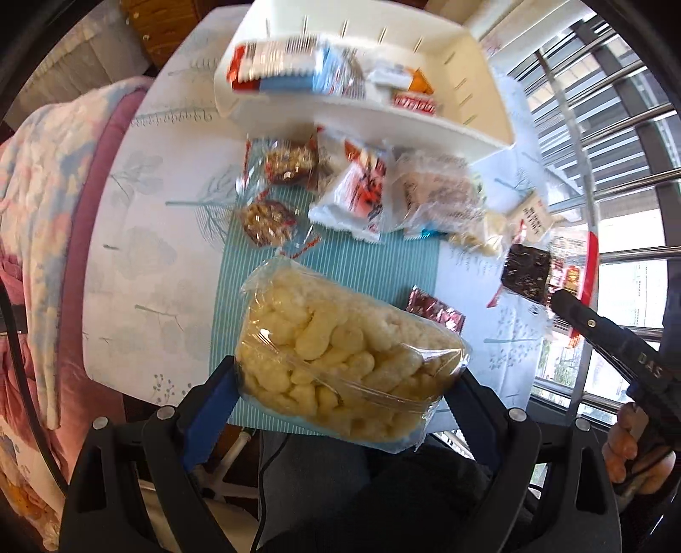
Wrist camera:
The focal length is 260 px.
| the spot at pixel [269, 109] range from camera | 18.5 cm. |
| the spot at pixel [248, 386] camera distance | 9.7 cm. |
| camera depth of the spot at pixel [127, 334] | 22.3 cm. |
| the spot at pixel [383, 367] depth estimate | 9.2 cm. |
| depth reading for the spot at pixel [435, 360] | 9.3 cm. |
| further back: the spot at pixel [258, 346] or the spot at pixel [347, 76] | The spot at pixel [347, 76]. |
